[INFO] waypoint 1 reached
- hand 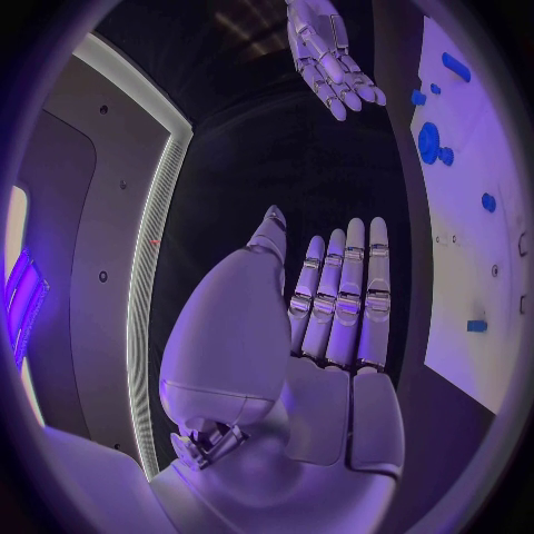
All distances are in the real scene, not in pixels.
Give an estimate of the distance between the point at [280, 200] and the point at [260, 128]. 18.8 inches.
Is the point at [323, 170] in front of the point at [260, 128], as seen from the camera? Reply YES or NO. YES.
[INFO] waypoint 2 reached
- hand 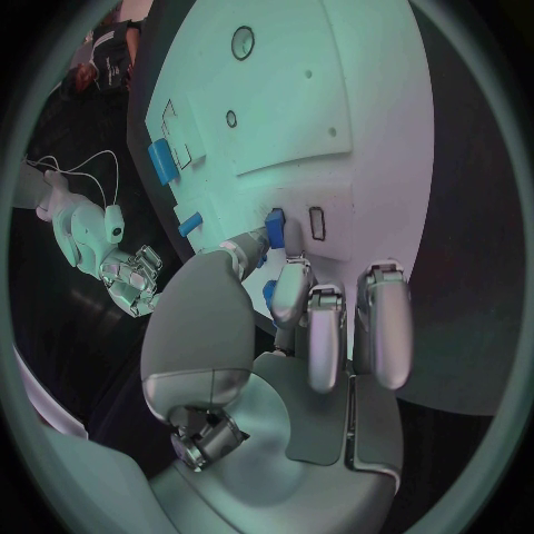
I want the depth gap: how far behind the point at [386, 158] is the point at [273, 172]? 2.1 inches.
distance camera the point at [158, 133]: 7.0 inches.
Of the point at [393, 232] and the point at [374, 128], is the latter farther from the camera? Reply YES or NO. NO.
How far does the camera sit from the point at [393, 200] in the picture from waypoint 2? 2.9 inches.
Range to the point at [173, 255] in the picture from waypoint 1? 38.9 inches.
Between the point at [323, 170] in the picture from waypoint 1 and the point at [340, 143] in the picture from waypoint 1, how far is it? 5.8 inches.
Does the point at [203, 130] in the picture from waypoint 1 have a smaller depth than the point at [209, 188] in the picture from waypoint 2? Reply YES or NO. NO.
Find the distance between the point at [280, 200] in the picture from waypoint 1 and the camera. 25.9 inches.
